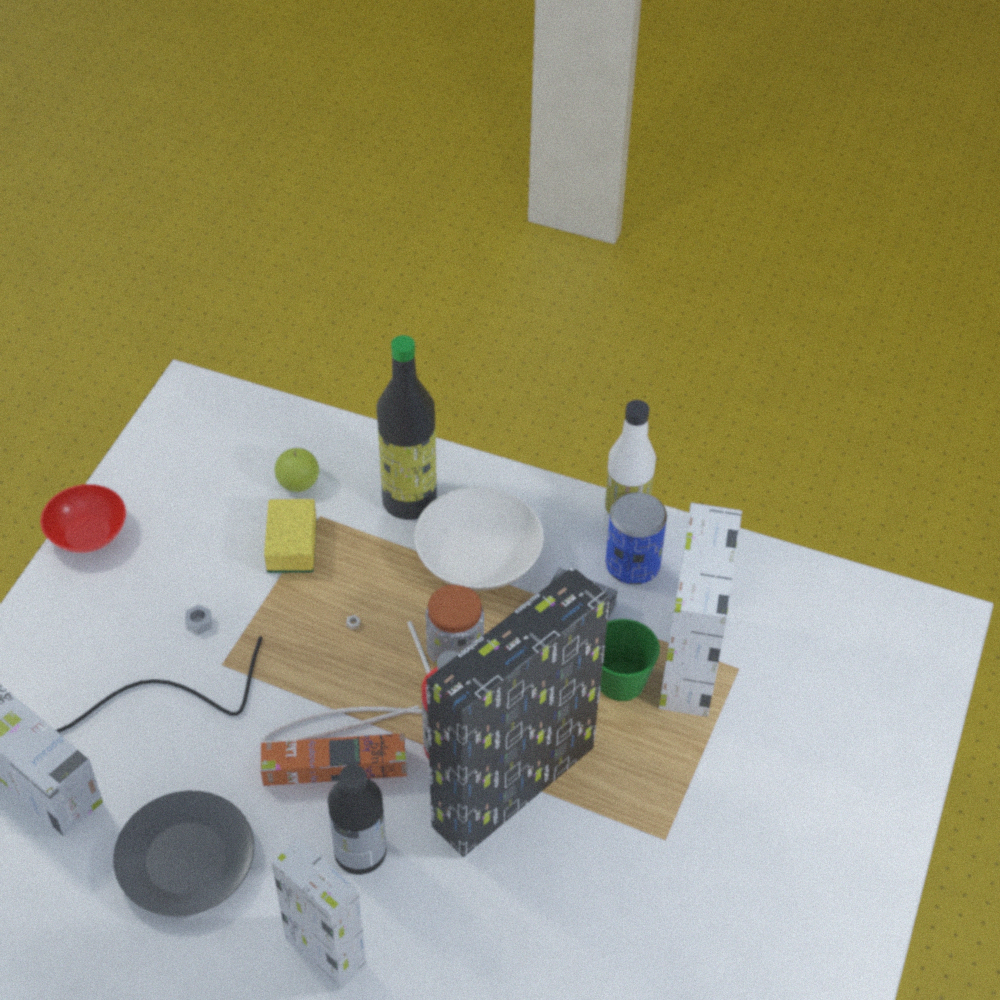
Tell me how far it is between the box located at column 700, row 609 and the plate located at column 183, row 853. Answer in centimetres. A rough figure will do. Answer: Somewhere around 67 cm.
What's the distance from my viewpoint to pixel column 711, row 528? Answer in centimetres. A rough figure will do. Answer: Roughly 208 cm from the viewpoint.
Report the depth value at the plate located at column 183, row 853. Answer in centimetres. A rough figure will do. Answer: Estimated at 202 cm.
